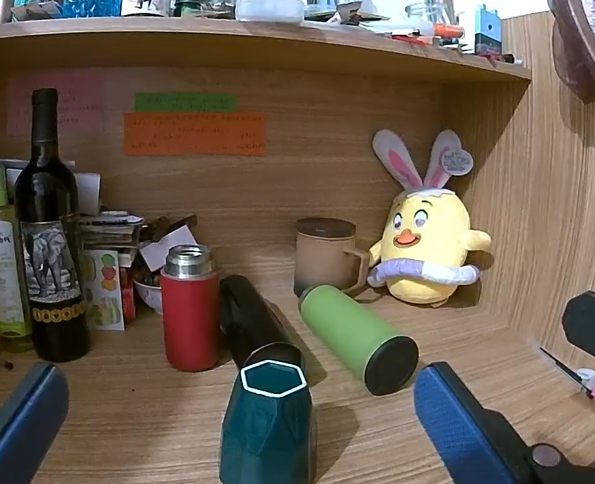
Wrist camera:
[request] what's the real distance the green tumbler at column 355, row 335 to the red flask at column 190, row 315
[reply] 168 millimetres
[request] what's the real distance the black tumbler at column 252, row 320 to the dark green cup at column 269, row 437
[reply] 186 millimetres
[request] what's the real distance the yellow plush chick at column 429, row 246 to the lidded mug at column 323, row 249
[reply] 155 millimetres
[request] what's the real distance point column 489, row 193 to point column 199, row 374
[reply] 494 millimetres
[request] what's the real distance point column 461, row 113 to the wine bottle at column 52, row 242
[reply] 631 millimetres
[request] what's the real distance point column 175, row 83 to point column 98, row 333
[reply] 361 millimetres
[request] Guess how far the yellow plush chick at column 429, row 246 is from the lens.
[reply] 584 millimetres
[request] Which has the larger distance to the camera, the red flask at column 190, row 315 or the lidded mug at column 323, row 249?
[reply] the lidded mug
